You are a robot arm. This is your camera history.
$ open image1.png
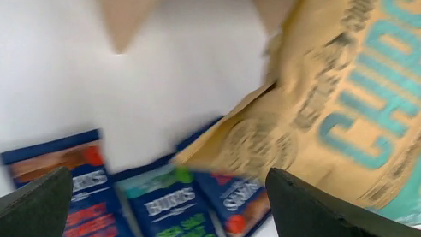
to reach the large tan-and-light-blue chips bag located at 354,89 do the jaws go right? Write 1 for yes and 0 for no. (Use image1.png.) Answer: 1
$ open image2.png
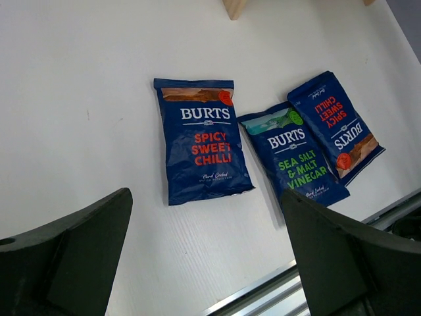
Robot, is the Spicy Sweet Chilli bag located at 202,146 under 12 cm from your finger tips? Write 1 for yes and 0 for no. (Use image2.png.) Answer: 0
